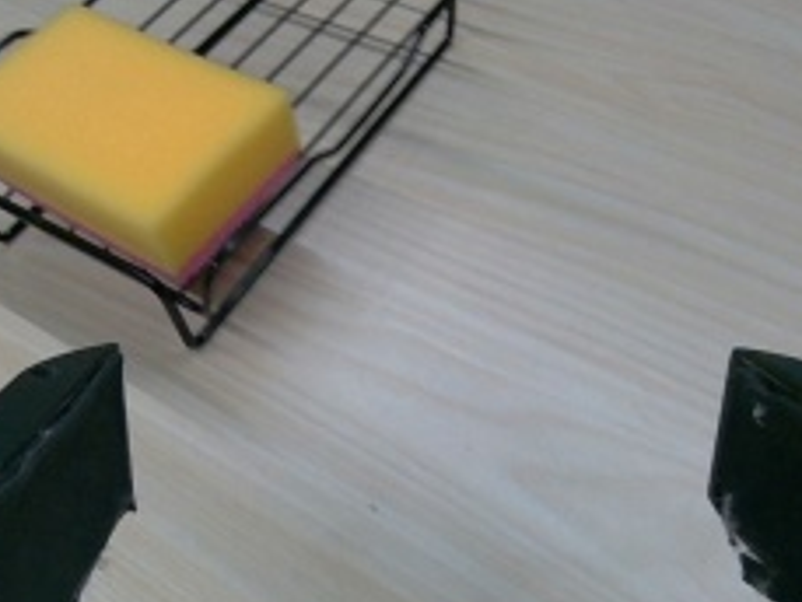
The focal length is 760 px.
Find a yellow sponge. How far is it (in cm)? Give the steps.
Position in the image: (120, 127)
Opposite edges: (67, 220), (171, 46)
Size in pixels = √((171 - 67)² + (220 - 46)²) = 203 px
Real size ≈ 7.1 cm
Distance from the camera = focal length × real size / size in pixels = 760 × 7.1 / 203 = 26.6 cm
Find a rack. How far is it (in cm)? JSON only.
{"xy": [309, 12], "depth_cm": 37.5}
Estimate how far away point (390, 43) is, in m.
0.358
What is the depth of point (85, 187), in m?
0.237
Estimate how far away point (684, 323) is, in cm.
26.8
